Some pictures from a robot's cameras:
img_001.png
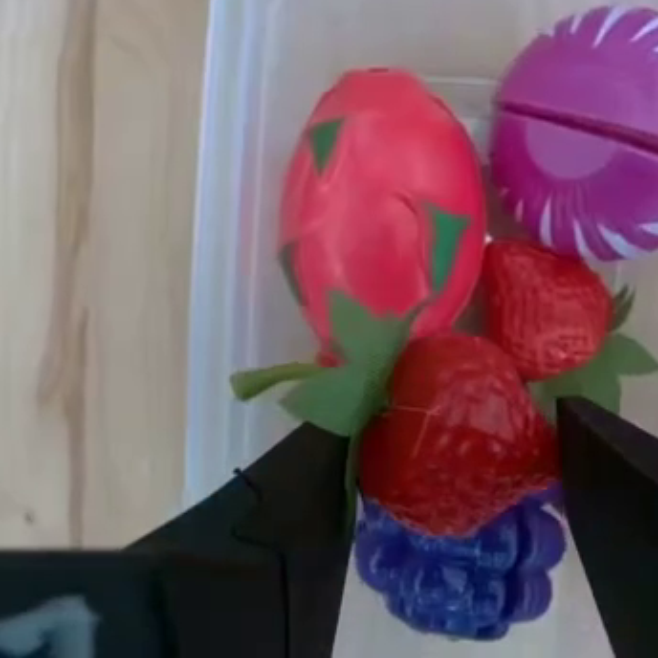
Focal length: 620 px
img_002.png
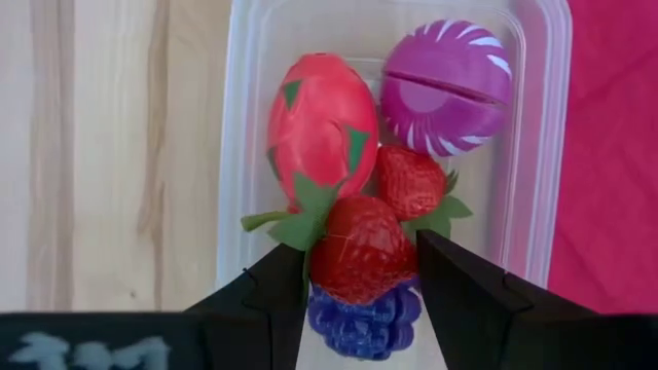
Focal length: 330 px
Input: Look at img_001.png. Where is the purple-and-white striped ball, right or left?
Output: right
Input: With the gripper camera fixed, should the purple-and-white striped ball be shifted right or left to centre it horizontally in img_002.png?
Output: left
